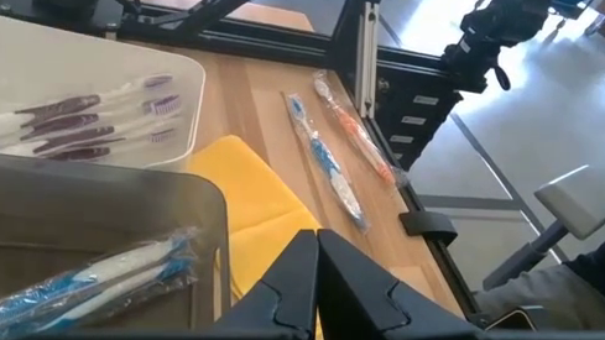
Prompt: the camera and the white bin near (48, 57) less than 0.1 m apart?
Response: No.

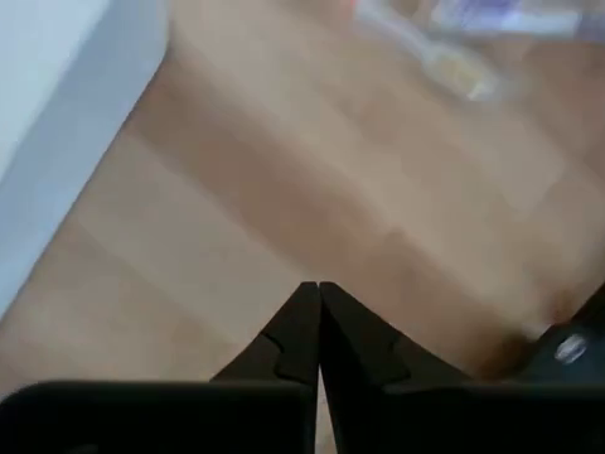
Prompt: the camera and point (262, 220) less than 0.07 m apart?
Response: No.

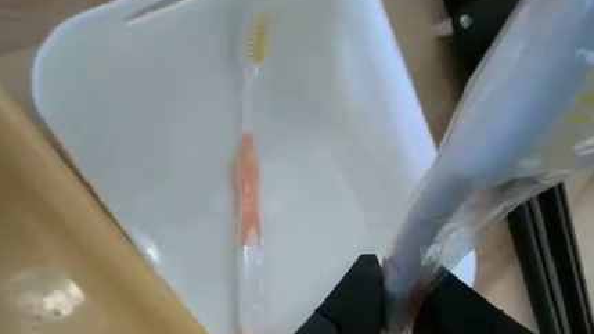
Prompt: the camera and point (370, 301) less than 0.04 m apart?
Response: No.

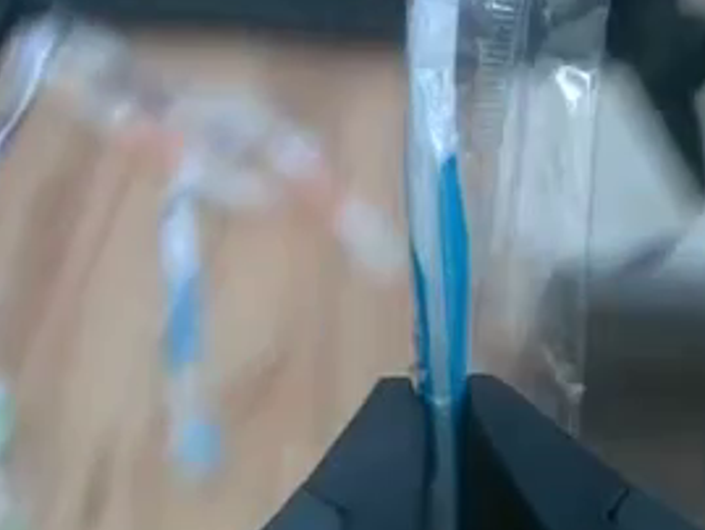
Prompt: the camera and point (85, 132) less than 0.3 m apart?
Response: No.

